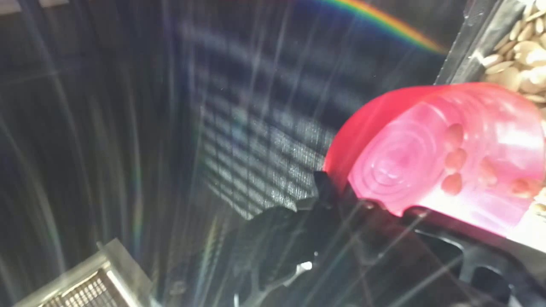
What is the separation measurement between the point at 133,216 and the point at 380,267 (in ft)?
5.17

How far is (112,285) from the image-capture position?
1467 millimetres

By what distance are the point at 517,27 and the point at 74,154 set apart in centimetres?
145.7

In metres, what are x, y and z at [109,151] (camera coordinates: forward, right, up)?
(1.343, -0.709, 0.018)

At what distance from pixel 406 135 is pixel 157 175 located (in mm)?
1106

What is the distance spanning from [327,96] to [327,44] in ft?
0.22

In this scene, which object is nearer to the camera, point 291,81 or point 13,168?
point 291,81

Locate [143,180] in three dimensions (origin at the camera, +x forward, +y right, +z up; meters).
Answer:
(1.311, -0.553, -0.102)

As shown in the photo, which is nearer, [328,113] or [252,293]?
[252,293]

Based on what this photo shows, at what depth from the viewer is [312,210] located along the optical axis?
12.8 centimetres

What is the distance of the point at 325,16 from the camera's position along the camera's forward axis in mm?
357

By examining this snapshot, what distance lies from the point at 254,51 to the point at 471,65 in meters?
0.30

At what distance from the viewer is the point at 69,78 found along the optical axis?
3.741 ft

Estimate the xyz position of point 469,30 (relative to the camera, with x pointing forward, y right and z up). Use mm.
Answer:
(225, 140, 90)

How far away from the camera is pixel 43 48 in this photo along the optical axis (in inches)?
43.24

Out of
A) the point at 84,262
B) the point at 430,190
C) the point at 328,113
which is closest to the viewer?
the point at 430,190

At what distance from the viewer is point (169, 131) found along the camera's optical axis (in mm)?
866

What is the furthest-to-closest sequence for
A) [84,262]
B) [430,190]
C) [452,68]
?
[84,262]
[452,68]
[430,190]

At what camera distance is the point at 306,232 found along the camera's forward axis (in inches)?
4.80

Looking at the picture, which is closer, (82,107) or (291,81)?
(291,81)

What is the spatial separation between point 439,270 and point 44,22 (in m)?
1.41

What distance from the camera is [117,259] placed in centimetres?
154.9

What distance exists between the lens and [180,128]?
2.651 ft
